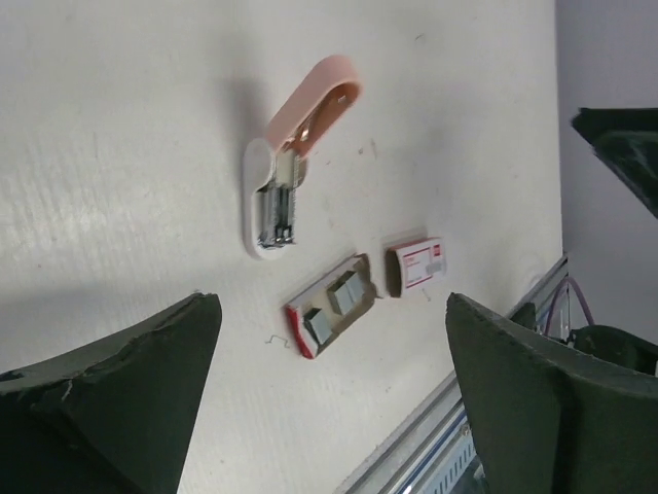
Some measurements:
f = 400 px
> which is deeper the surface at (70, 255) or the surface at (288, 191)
Of the surface at (70, 255) and the surface at (288, 191), the one farther from the camera is the surface at (288, 191).
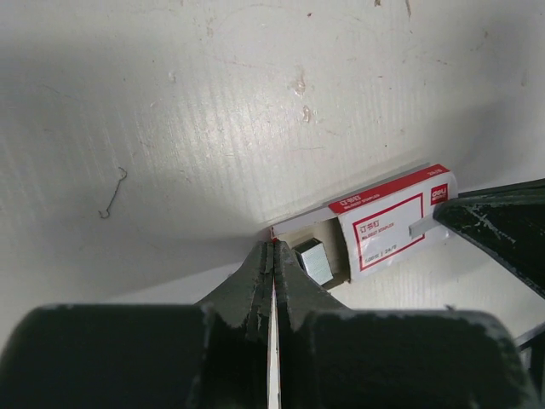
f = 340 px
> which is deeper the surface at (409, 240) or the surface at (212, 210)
Of the surface at (409, 240) and the surface at (212, 210), the one farther from the camera is the surface at (409, 240).
